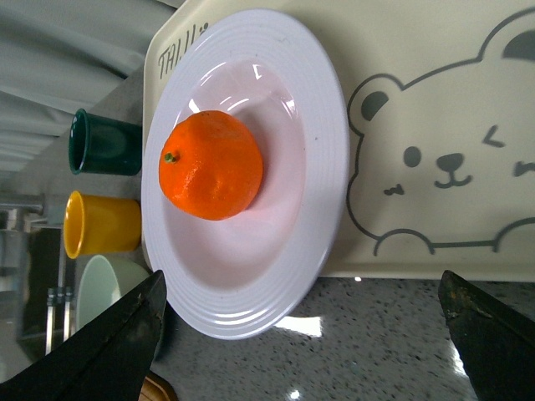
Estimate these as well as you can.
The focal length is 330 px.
**Question:** Give the distance from the end effector fingertips to the orange. Roughly is fine.
**Answer:** 0.12 metres.

